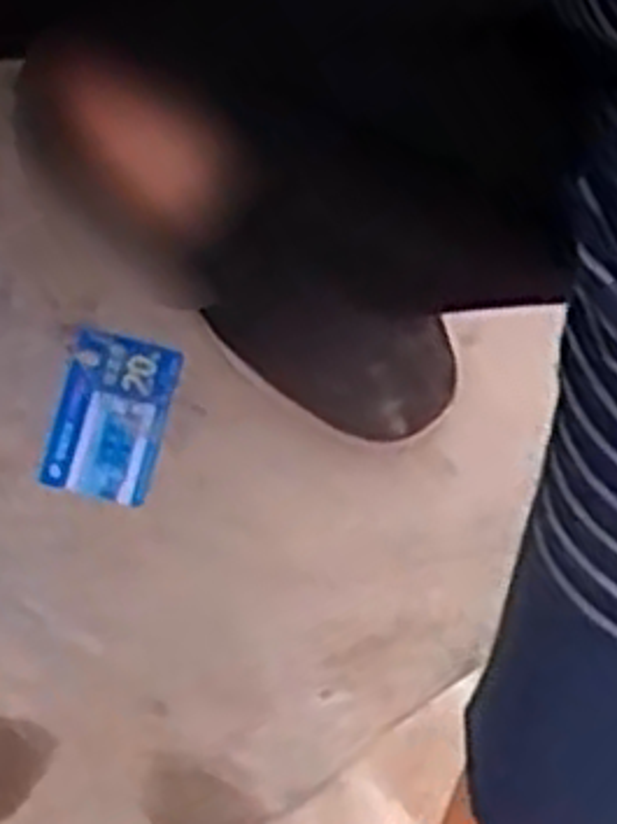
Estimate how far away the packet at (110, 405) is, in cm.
72.0
